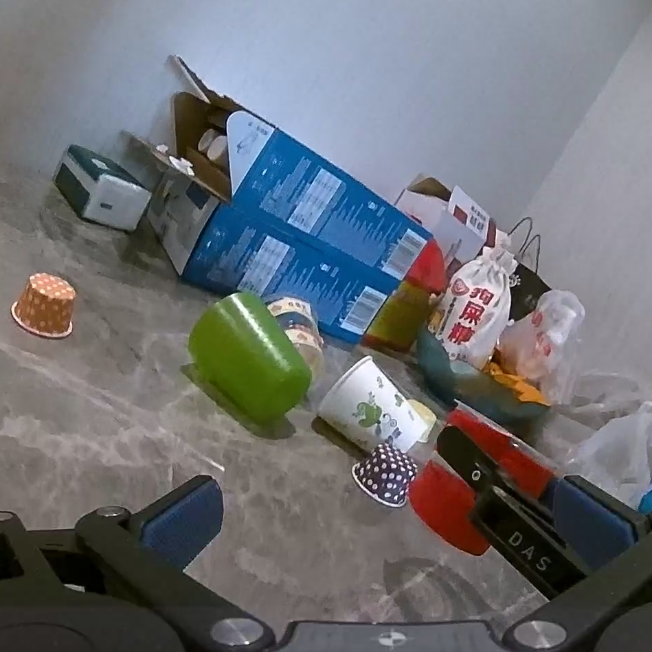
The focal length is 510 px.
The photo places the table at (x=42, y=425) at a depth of 0.221 meters.
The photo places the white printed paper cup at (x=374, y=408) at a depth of 0.411 meters.
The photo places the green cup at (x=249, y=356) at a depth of 0.355 meters.
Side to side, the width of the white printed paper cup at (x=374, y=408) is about 0.081 meters.
